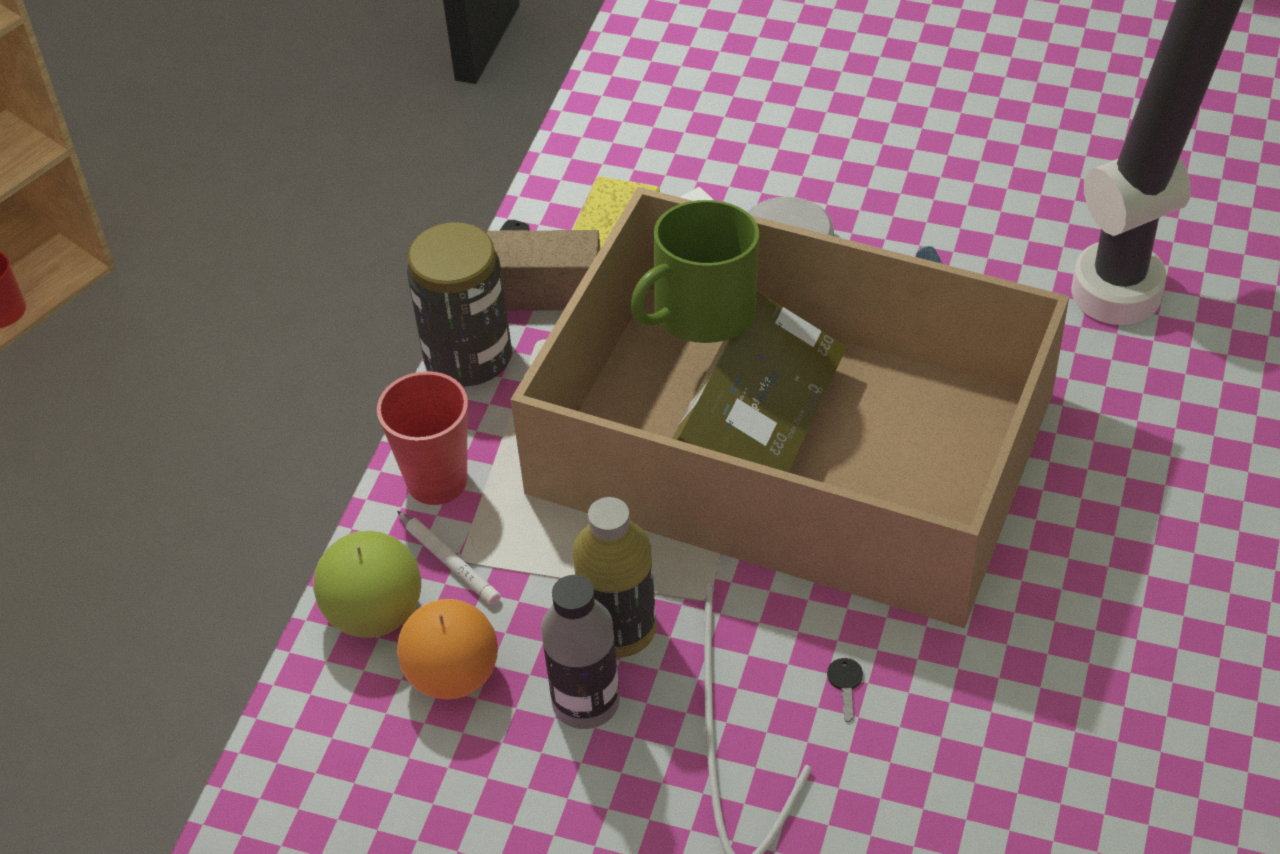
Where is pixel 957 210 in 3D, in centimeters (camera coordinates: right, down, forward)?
(29.6, -20.2, 186.4)

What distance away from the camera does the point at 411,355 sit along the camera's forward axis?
2991 mm

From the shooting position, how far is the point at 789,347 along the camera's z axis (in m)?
1.684

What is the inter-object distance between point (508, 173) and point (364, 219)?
24.6 centimetres

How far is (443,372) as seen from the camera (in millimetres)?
1733

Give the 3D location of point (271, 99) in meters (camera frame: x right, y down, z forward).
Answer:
(-0.625, -0.555, 3.387)

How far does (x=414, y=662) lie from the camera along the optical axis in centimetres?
149.8

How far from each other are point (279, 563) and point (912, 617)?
1.378m

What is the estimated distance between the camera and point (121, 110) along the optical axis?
3386 millimetres

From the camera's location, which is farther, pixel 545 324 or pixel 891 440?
pixel 545 324

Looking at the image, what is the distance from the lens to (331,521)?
9.167ft

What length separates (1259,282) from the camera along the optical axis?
1.787m

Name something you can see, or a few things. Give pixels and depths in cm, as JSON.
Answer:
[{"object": "jar", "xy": [459, 303], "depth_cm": 166.2}, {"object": "box", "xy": [543, 265], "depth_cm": 176.2}]

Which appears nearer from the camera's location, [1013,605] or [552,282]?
[1013,605]

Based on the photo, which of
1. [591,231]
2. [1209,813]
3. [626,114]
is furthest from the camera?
[626,114]

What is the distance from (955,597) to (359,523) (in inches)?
19.41

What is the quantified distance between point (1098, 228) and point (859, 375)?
0.957ft

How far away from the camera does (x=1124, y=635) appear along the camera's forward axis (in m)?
1.551
